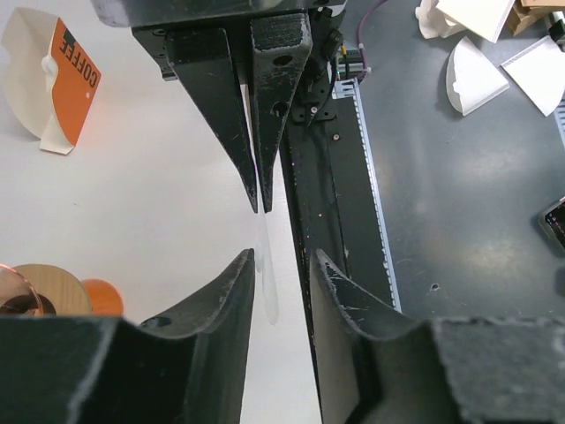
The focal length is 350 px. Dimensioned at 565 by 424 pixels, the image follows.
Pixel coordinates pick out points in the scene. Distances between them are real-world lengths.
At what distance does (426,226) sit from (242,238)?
0.283 m

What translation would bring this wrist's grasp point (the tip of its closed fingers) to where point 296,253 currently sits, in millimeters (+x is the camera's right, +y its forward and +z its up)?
(18, 365, -41)

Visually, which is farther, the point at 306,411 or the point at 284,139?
the point at 284,139

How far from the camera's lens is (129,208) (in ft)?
1.678

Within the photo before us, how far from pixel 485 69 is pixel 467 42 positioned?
0.186 feet

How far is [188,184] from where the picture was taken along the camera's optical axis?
0.524 metres

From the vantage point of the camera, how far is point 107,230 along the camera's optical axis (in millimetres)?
503

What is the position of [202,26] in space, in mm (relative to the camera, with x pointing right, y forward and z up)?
(-29, 121, 66)

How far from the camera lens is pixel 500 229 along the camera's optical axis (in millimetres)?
536

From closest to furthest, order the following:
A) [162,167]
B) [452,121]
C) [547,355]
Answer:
[547,355] < [162,167] < [452,121]

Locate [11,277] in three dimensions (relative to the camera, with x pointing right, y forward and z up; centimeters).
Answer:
(-28.2, 35.2, -6.5)

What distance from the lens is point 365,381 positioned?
0.056m

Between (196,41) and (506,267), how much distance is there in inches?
22.23

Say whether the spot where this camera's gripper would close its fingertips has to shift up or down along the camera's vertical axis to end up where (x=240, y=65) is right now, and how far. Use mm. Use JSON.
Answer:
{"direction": "up", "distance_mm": 81}

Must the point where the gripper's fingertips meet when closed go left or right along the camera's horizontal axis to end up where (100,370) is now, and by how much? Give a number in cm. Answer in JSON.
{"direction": "left", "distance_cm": 1.6}

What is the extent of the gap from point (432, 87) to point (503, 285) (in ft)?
1.113

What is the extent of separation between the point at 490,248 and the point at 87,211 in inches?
24.11

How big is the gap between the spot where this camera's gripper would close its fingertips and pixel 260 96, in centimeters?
7.1

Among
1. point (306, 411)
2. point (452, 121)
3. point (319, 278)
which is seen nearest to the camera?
point (319, 278)

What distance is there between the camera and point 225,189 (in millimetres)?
526

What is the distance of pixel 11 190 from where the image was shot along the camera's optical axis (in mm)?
506

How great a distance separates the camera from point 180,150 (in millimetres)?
534

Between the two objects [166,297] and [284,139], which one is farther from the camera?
[284,139]

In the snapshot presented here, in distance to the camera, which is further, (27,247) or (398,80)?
(398,80)

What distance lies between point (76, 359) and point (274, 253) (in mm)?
482

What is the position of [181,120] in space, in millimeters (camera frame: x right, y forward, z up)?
(-165, 544, 149)

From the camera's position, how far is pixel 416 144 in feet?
1.831
